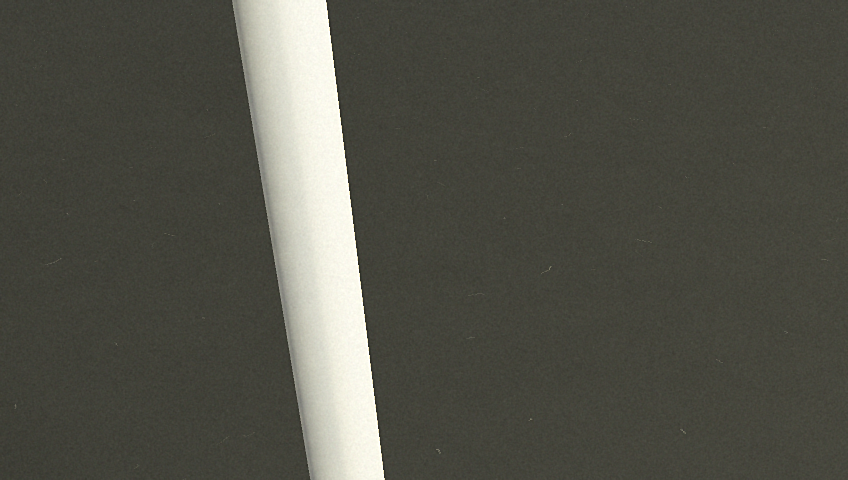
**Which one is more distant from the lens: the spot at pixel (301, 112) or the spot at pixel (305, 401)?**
the spot at pixel (305, 401)

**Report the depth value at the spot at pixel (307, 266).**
16.6 cm

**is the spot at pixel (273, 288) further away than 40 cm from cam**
yes

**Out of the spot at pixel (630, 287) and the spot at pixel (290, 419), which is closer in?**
the spot at pixel (290, 419)

